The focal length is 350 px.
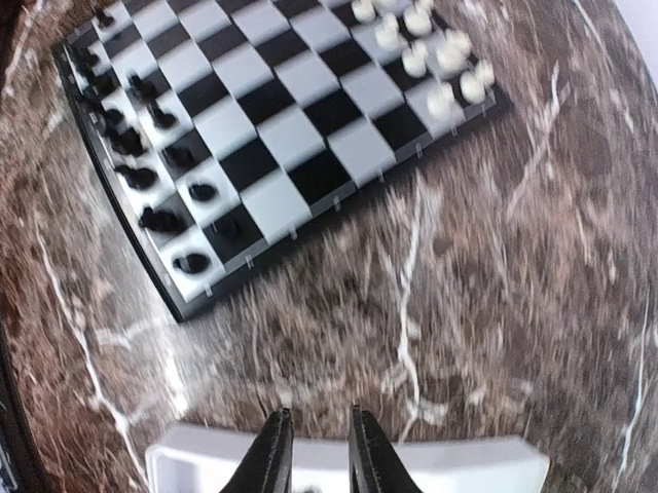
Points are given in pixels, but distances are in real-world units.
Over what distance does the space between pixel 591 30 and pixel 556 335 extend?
1.052ft

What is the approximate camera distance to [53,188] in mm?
226

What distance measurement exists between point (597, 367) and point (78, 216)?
17.45 inches

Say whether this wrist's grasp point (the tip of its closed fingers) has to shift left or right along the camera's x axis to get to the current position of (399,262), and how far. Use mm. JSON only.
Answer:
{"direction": "right", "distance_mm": 52}

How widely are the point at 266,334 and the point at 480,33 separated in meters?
0.297

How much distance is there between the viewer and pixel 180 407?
0.718ft

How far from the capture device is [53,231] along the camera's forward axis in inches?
8.83

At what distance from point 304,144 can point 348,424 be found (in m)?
0.189

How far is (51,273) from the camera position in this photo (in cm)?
22.2

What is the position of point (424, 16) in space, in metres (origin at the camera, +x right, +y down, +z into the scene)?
(0.077, -0.170, 0.214)

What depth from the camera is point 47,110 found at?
0.230 meters

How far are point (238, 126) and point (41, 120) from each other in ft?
0.642

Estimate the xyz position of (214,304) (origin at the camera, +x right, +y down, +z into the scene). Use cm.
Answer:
(-6.5, 3.6, 21.1)

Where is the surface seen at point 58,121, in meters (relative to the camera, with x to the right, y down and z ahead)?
(-0.223, -0.107, 0.230)

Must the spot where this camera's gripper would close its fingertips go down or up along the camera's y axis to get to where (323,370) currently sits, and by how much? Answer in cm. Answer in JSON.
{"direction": "down", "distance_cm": 2.9}

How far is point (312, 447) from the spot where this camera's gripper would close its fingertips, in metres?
0.149

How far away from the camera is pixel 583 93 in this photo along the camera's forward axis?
0.242m

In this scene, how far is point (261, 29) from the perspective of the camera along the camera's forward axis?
220mm

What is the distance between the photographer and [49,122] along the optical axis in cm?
23.0

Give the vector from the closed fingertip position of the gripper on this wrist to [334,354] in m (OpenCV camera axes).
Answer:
(0.010, 0.019, 0.130)

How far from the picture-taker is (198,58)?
0.715 feet

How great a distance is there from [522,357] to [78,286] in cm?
33.9
